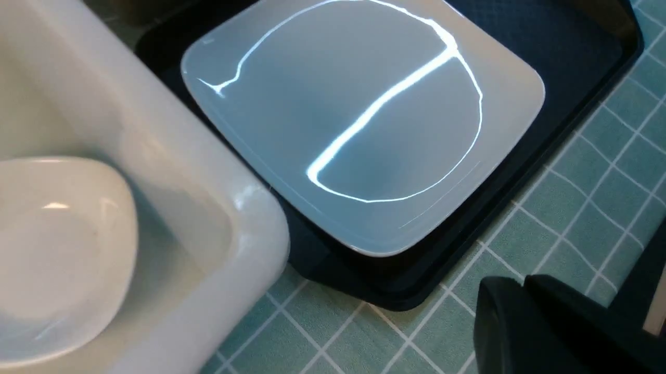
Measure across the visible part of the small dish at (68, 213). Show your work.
Actual size ≈ 12.3 cm
Edges: (68, 157), (68, 351)
Apparent size = 351 - 157 = 194 px
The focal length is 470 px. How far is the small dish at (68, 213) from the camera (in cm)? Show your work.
Distance = focal length * actual size / apparent size = 470 * 12.3 / 194 = 29.8 cm
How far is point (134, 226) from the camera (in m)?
0.320
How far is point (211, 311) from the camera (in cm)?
18.3
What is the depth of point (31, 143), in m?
0.344
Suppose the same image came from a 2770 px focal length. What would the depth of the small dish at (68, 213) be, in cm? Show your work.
Distance = focal length * actual size / apparent size = 2770 * 12.3 / 194 = 175.6 cm
